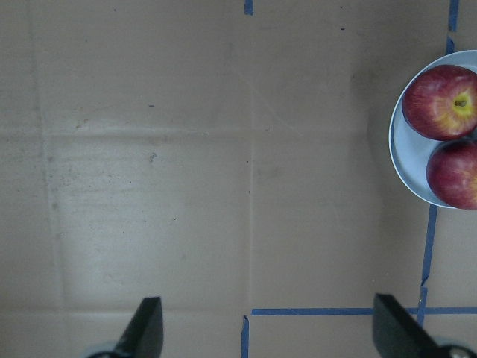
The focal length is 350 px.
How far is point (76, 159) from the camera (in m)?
0.417
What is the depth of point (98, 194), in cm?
42.6
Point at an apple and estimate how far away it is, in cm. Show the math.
Pixel: (440, 101)
Opposite edges: (439, 66), (439, 139)
Apparent span = 139 - 66 = 73 px
Actual span ~ 7.6 cm
Distance from the camera = focal length * actual span / apparent span = 350 * 7.6 / 73 = 36.4 cm
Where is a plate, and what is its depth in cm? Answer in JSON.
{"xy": [411, 149], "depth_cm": 41.2}
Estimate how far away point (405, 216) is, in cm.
43.7
